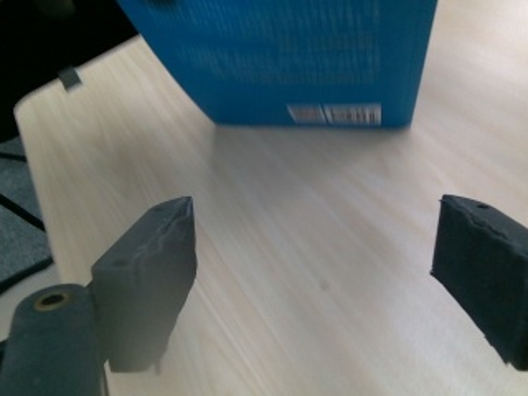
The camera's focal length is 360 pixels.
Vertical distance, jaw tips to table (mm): 123
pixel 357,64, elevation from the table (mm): 74
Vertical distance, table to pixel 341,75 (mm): 64
